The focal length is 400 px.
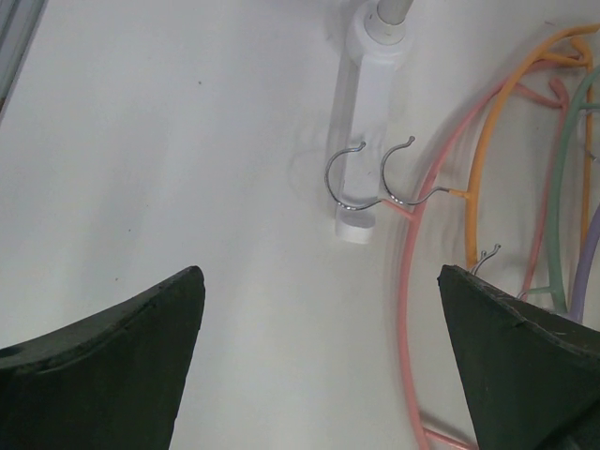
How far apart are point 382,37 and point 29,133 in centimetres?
29.9

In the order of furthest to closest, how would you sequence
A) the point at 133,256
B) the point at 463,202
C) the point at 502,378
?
1. the point at 463,202
2. the point at 133,256
3. the point at 502,378

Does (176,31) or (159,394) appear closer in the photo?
(159,394)

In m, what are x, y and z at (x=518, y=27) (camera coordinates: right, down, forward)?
(0.215, -0.194, 0.379)

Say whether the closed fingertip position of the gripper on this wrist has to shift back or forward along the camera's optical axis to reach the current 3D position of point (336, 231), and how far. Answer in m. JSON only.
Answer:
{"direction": "forward", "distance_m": 0.171}

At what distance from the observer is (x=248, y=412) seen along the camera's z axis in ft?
0.993

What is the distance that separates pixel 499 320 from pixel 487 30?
375 mm

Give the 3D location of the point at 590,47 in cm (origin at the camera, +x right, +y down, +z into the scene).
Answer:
(28.8, -17.7, 37.9)

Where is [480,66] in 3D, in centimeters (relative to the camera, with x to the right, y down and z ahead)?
(17.1, -15.0, 36.9)

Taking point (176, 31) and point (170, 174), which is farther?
point (176, 31)

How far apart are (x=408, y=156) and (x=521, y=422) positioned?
286 mm

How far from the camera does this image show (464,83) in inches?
14.34

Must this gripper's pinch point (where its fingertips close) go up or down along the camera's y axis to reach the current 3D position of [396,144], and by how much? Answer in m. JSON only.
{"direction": "up", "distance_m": 0.089}

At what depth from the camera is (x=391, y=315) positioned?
1.054ft

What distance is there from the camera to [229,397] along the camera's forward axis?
0.304 metres

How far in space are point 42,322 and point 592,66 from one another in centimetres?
52.6

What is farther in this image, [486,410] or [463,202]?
[463,202]

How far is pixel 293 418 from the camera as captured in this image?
0.995 feet

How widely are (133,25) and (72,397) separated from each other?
1.198ft

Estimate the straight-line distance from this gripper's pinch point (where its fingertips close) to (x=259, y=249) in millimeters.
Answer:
182

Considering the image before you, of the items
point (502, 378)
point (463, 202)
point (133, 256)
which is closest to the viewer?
point (502, 378)

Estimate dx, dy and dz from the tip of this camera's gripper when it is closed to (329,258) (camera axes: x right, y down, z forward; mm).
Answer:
(16, 9, 179)

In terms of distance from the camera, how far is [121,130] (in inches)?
13.38

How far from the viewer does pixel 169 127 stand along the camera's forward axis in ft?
1.123

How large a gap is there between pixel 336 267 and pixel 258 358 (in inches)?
3.65

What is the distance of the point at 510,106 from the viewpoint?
0.363m

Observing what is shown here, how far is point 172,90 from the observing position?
1.144ft
